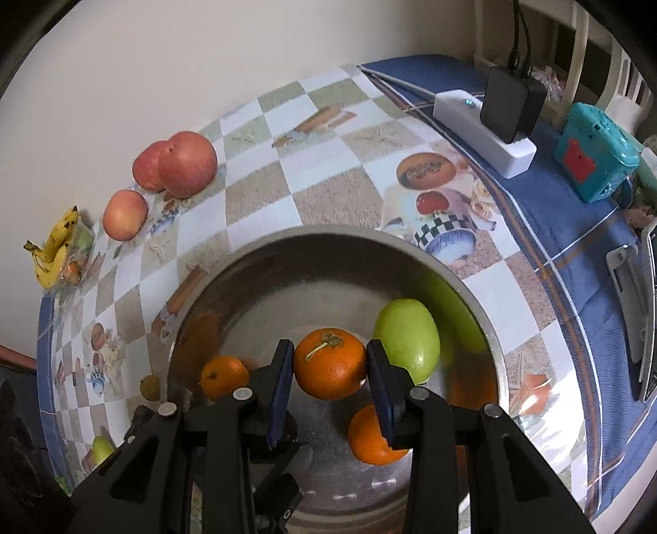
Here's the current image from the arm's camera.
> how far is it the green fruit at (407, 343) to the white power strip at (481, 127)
About 20.5 centimetres.
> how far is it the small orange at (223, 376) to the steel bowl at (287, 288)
About 7.8 centimetres.
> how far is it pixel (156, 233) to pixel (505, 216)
About 36.4 centimetres.
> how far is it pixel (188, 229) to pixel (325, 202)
About 15.0 centimetres.
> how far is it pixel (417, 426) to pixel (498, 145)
About 22.5 centimetres.
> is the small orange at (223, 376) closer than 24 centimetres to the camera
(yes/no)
Yes
